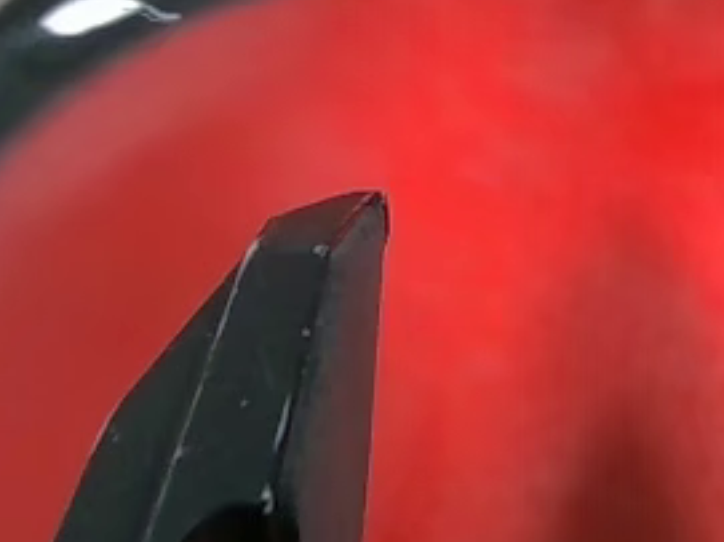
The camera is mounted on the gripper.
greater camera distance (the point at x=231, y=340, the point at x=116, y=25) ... The point at x=116, y=25
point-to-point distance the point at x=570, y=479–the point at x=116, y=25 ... 10.4cm
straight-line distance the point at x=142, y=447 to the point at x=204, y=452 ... 0.4cm
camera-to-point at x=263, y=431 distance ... 6.7cm
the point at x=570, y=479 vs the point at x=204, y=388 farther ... The point at x=570, y=479
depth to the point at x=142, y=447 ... 6.8cm
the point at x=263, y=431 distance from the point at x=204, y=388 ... 0.6cm
